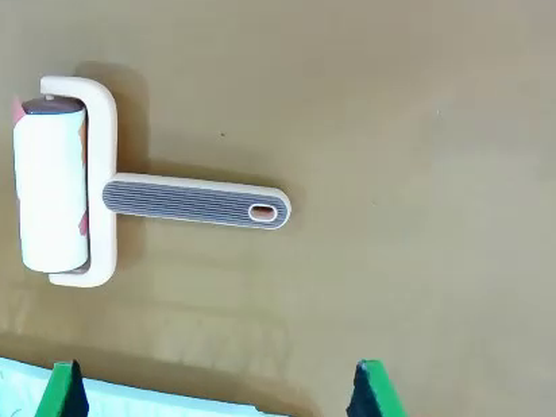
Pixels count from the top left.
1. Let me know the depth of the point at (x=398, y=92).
277 millimeters
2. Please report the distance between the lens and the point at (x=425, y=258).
313 millimeters
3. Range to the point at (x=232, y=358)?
353 millimeters
